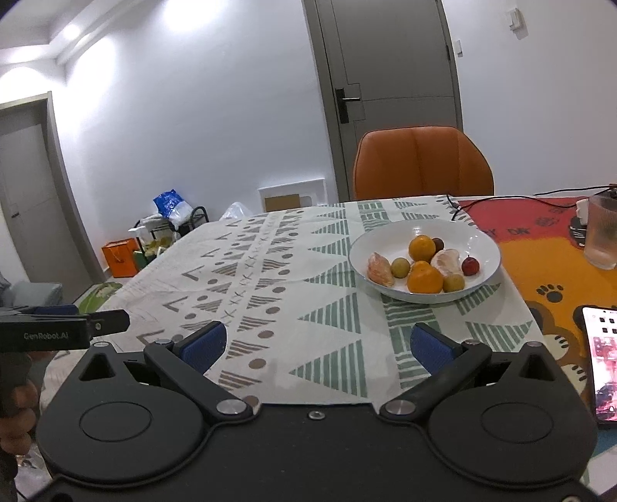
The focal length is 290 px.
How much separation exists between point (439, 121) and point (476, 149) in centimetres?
95.5

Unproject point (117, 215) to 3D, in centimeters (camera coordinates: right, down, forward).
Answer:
(-181.6, -36.2, 216.1)

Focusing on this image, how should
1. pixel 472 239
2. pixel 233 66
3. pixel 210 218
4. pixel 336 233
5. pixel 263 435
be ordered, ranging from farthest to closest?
pixel 210 218 > pixel 233 66 > pixel 336 233 > pixel 472 239 > pixel 263 435

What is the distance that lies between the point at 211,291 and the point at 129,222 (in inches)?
91.97

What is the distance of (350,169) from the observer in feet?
5.898

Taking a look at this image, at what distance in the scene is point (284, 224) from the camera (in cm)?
62.8

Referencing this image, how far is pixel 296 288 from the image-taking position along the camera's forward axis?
0.397 metres

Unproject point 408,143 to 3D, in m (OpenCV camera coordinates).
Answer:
(0.302, -0.365, 0.866)

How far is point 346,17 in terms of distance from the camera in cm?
133.3

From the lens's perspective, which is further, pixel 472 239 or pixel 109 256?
pixel 109 256

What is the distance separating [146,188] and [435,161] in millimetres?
2140

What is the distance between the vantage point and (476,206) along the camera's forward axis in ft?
1.869

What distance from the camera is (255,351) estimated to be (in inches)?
11.67

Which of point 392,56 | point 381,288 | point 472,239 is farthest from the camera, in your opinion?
point 392,56

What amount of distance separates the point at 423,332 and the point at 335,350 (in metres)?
0.175

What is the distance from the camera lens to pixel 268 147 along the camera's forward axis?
1.792 m

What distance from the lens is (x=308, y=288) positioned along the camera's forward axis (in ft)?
1.283

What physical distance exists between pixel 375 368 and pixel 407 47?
1858 millimetres

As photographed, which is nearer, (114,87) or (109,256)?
(114,87)

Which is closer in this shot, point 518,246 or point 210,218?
point 518,246

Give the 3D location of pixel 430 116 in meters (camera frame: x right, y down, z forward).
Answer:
(0.712, -0.870, 1.559)

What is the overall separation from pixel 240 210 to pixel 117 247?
1.338 meters

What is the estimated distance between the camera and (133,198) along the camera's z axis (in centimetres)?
207.0
